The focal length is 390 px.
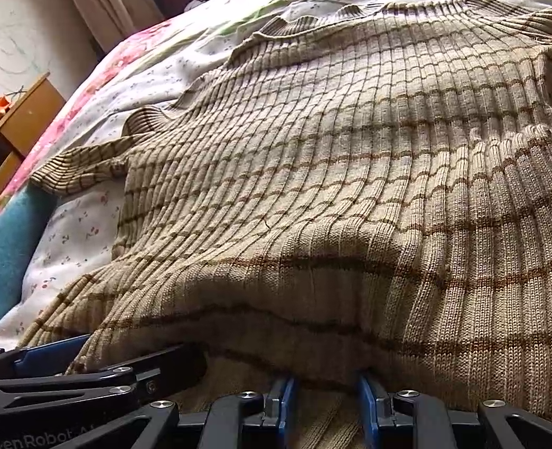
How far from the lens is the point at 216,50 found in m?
0.617

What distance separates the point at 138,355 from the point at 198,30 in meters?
0.741

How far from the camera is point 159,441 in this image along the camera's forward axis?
6.8 cm

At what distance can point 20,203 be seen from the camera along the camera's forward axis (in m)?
0.462

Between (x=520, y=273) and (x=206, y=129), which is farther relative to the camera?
(x=206, y=129)

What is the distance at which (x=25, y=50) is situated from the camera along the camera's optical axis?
5.917 feet

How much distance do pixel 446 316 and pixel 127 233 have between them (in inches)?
11.64

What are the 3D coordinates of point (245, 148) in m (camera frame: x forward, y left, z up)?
(0.305, 0.025, 0.060)

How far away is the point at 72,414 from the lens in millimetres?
94

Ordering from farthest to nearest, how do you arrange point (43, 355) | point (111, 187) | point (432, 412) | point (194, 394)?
point (111, 187), point (43, 355), point (194, 394), point (432, 412)

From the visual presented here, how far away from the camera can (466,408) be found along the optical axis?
0.108 metres

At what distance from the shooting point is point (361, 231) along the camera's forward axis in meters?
0.149

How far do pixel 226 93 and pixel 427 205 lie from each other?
309 mm

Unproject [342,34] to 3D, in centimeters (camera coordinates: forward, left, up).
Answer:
(37.8, -6.3, 20.3)

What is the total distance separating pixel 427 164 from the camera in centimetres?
20.7

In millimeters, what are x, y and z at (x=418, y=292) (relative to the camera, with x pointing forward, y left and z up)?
(133, -51, -24)

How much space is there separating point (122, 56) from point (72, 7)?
1499 mm

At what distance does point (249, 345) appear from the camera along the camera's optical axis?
0.530ft

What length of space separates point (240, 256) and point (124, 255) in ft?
0.655

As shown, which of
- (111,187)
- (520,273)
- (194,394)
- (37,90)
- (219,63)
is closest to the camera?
(520,273)

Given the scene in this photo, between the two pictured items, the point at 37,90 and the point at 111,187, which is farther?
the point at 37,90

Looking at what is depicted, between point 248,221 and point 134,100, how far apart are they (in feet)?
1.476

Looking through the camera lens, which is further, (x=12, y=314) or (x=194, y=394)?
(x=12, y=314)
